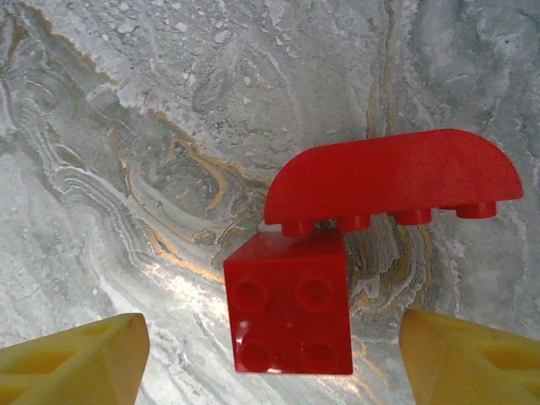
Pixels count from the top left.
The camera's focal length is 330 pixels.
1. Range to the square brick seen at x=291, y=312? Use centimeters.
8.4 centimetres
2. Do I correct left or right to get aligned with the curved brick seen at x=392, y=177?
right
3. From the gripper's perspective, how far above or below its aim is the curved brick seen at x=392, y=177? Use centimeters.
up: 4.3 centimetres
